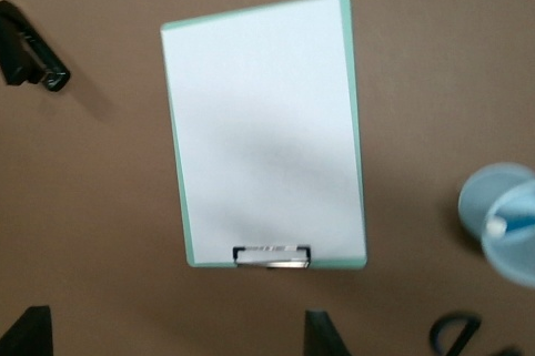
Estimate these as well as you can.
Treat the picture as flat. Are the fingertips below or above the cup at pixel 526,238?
Below.
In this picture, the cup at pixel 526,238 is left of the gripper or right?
Right.
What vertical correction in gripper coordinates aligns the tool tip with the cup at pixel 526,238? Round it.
5 cm down.
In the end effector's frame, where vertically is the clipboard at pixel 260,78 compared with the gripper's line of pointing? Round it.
12 cm up.
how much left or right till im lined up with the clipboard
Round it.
7 cm right.
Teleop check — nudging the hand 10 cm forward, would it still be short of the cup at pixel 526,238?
Yes.
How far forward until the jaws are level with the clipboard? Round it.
Approx. 35 cm.
